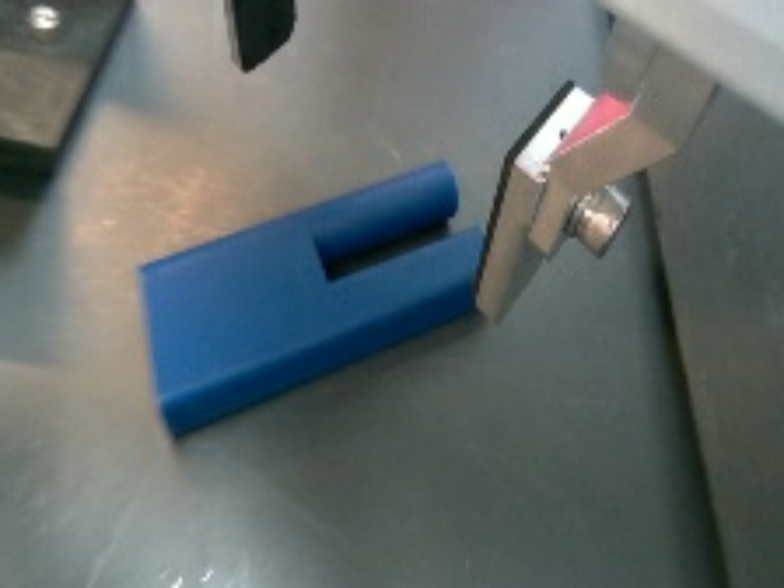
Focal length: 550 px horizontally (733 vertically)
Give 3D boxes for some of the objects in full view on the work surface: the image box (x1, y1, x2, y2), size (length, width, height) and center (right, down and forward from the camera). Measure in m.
blue plastic block: [140, 164, 483, 434], [0.097, 0.038, 0.015], [-0.021, -0.003, 0.162] m

